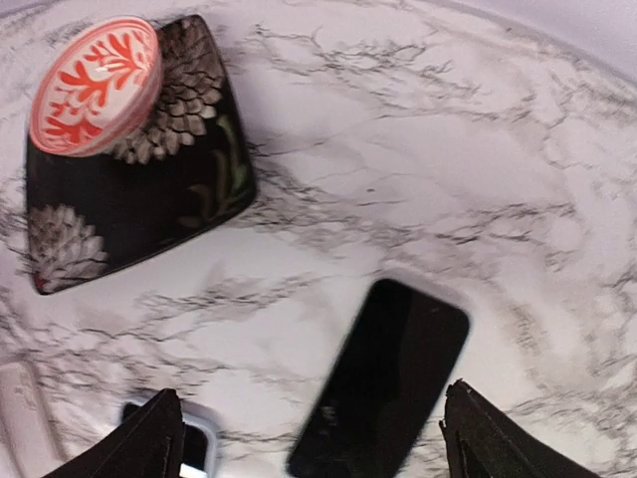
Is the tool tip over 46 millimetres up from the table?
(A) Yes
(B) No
A
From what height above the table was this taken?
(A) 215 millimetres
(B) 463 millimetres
A
